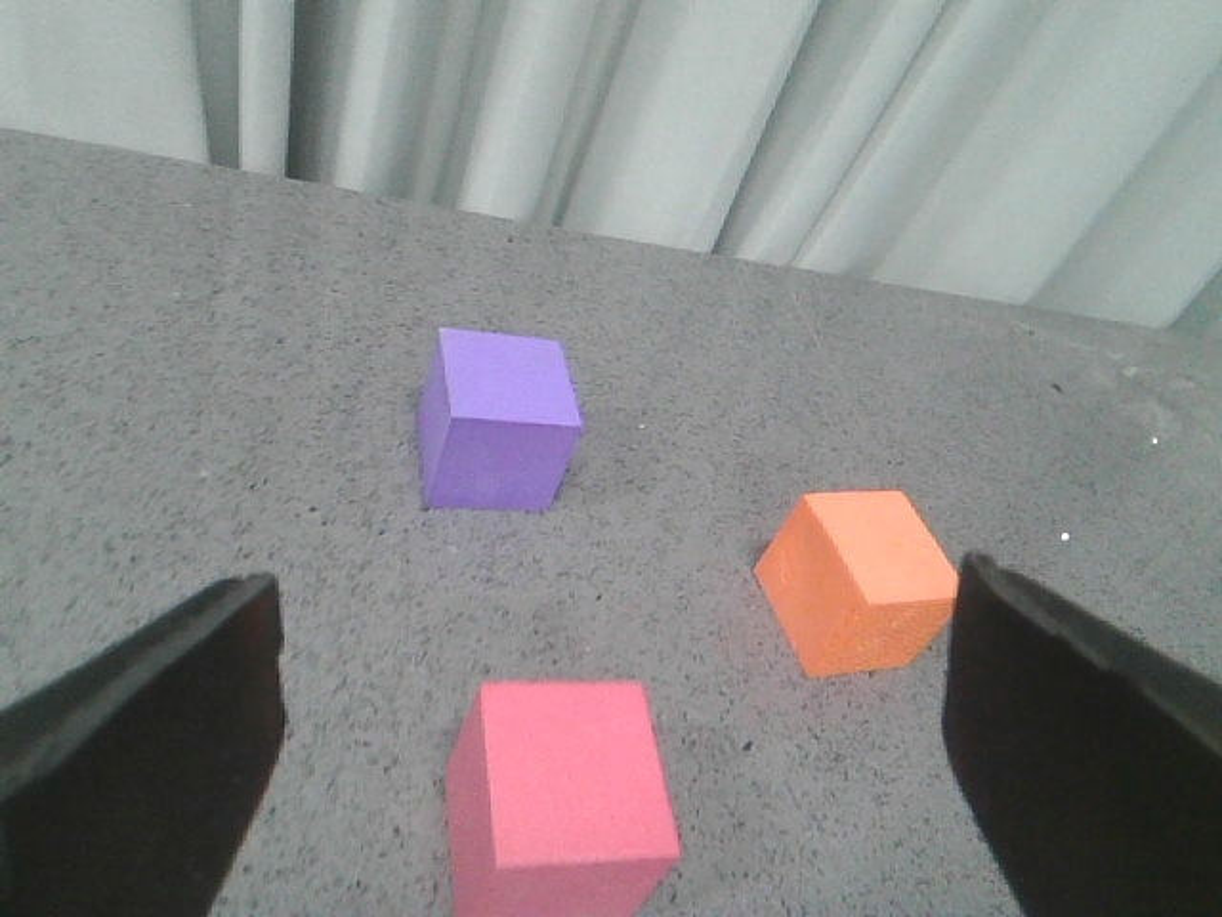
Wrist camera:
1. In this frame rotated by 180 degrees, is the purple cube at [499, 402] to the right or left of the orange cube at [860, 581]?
right
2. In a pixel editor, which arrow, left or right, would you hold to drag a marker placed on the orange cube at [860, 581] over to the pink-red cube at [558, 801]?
left
